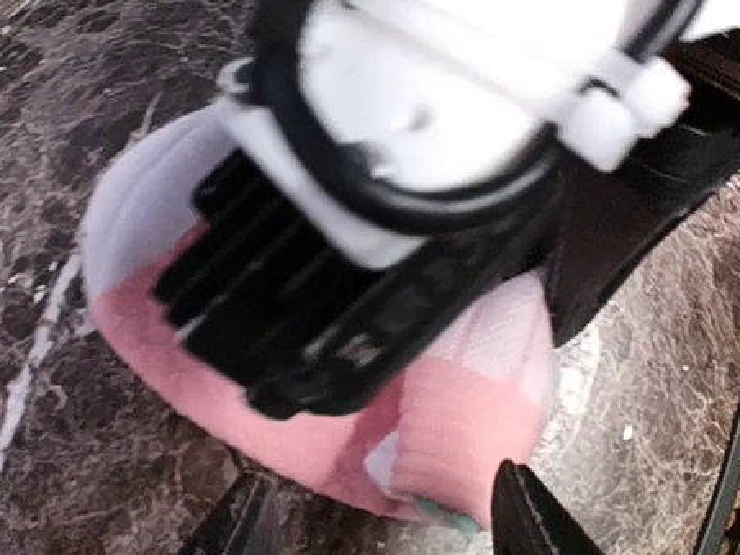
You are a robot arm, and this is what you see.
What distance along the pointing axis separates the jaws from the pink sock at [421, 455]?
2.0 centimeters
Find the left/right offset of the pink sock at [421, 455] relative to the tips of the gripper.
0.9 centimeters right
